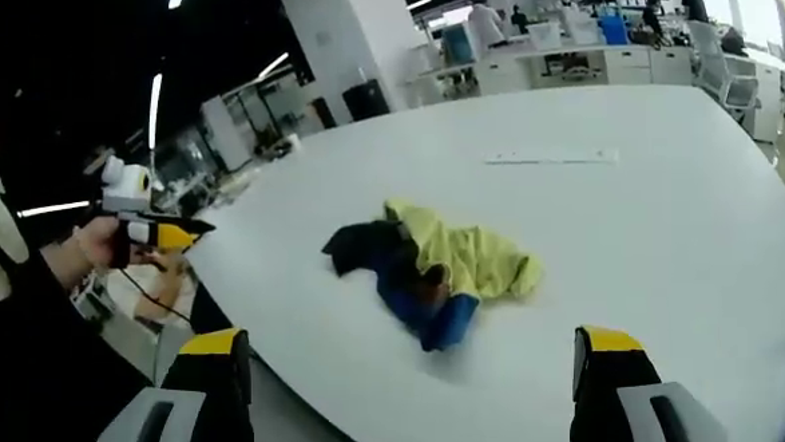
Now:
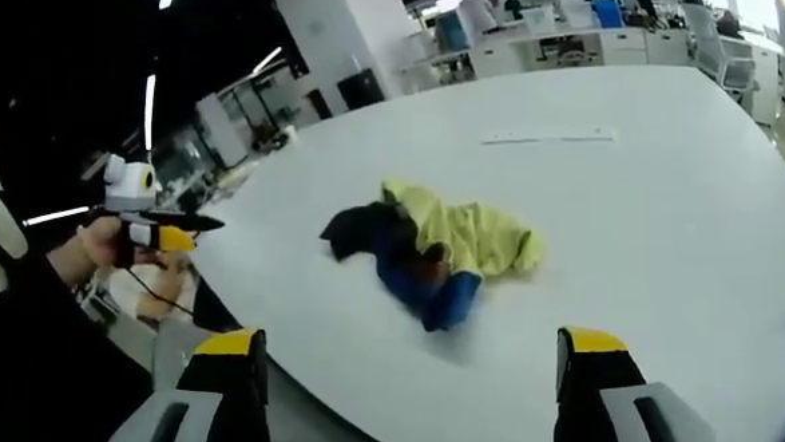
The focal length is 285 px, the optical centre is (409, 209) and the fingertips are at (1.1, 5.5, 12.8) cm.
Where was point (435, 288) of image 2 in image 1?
[435, 309]
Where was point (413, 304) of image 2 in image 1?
[412, 324]
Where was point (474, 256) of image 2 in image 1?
[472, 278]
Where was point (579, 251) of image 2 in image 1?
[576, 275]
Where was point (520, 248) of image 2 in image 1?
[518, 273]
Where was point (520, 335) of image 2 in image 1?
[515, 357]
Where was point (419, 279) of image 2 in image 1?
[419, 298]
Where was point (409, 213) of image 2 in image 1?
[411, 233]
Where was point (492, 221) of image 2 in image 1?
[492, 246]
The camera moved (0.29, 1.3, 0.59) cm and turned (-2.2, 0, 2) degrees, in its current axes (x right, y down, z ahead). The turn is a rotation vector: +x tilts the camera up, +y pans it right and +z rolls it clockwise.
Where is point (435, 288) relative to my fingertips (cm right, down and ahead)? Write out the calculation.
Match in image 1: (435, 309)
Lens distortion: small
Without the rotation = (435, 309) rotated by (2.2, 0, -2) degrees = (438, 296)
Disparity in y = 296 - 288 = 8 px, too small to triangulate
Estimated depth ≈ 27.7 cm
Right of the camera ≈ 2.7 cm
Down from the camera ≈ 8.0 cm
From the fingertips = (right, down, depth) - fingertips = (2.7, 8.0, 27.7) - (1.1, 5.5, 12.8) = (1.6, 2.5, 14.9) cm
Between the fingers? no
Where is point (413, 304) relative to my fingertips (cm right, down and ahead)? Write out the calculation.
Match in image 1: (412, 324)
Lens distortion: small
Without the rotation = (412, 324) rotated by (2.2, 0, -2) degrees = (416, 311)
Disparity in y = 311 - 304 = 7 px, too small to triangulate
Estimated depth ≈ 32.2 cm
Right of the camera ≈ 0.5 cm
Down from the camera ≈ 11.2 cm
From the fingertips = (right, down, depth) - fingertips = (0.5, 11.2, 32.2) - (1.1, 5.5, 12.8) = (-0.6, 5.7, 19.4) cm
Between the fingers? no
